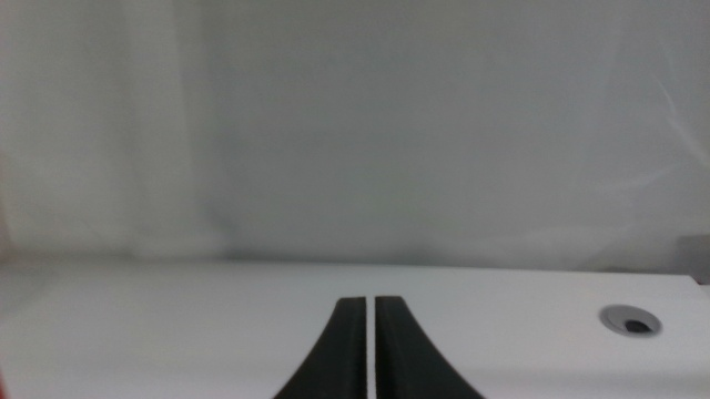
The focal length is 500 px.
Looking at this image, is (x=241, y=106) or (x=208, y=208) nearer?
(x=241, y=106)

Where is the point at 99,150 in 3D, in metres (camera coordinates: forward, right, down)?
(0.617, -0.304, -0.063)

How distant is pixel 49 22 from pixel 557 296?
2.082ft

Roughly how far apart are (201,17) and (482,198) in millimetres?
379

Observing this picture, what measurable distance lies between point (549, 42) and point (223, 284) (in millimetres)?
451

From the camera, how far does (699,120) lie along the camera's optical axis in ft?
1.805

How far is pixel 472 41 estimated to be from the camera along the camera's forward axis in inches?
20.84

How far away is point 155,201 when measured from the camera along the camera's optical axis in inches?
25.16

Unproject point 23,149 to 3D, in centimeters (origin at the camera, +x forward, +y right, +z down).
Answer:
(62.5, -40.2, -6.6)

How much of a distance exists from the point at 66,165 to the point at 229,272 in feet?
0.801

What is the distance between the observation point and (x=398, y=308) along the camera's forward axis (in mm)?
106

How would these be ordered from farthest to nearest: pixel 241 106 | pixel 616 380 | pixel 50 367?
pixel 241 106, pixel 50 367, pixel 616 380

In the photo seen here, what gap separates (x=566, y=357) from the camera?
44.8 centimetres

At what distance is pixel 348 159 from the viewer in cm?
59.5

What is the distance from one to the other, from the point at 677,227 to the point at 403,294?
34.2cm

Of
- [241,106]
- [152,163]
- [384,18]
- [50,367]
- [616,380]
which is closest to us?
[616,380]

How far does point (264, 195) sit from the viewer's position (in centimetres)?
62.5

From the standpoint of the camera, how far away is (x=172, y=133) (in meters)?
0.600

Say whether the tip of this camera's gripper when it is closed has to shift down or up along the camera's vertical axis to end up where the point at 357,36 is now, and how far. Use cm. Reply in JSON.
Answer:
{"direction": "up", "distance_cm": 21.0}

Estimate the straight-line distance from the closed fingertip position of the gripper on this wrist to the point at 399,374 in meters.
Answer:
0.037

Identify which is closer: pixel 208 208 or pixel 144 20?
pixel 144 20

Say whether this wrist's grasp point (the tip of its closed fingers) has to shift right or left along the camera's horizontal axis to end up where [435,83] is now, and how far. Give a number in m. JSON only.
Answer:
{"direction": "right", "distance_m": 0.089}

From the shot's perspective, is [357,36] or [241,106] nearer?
[357,36]

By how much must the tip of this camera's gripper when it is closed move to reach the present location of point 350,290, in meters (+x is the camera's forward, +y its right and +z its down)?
(0.452, -0.004, 0.070)

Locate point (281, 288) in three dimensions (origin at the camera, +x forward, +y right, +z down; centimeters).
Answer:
(58.3, -7.7, 10.1)

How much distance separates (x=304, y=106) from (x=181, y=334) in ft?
0.912

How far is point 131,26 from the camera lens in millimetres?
553
